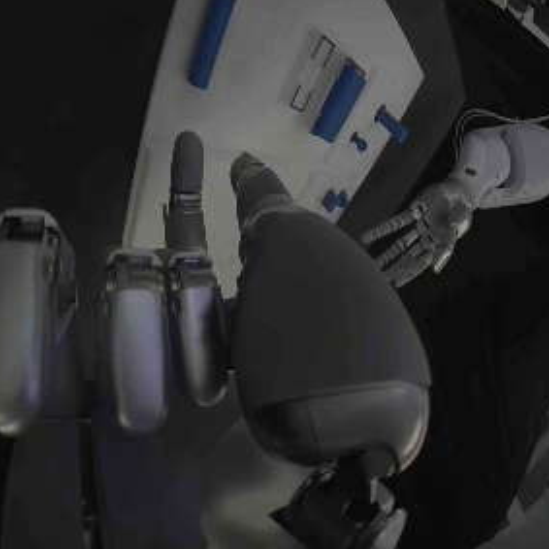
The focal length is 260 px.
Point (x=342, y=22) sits 0.186 m from the camera.
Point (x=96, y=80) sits 0.110 m from the camera.
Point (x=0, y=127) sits 0.085 m from the camera.
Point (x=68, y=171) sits 0.136 m from the camera.
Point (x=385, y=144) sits 0.396 m from the camera.
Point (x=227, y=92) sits 0.173 m from the camera.
